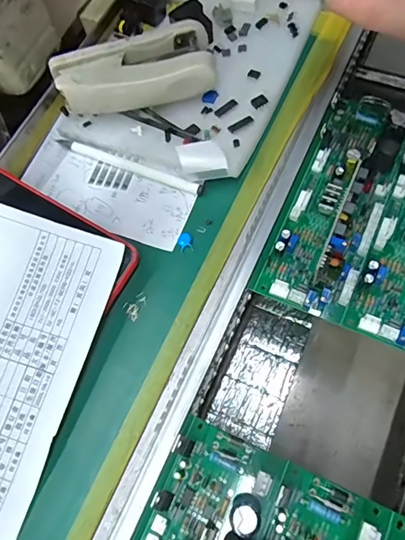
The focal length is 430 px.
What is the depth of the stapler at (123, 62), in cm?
32.3
